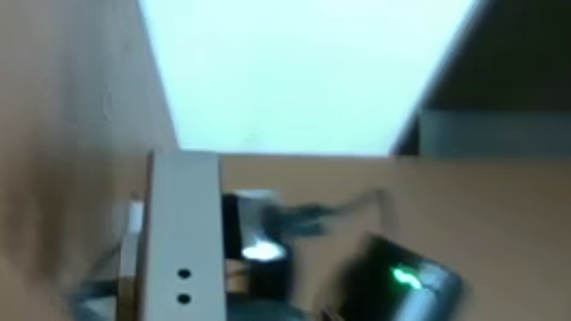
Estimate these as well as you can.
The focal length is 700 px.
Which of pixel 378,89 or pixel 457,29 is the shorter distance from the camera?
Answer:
pixel 457,29
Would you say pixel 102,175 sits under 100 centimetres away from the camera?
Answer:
yes
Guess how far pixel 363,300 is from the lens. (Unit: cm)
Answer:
45 centimetres
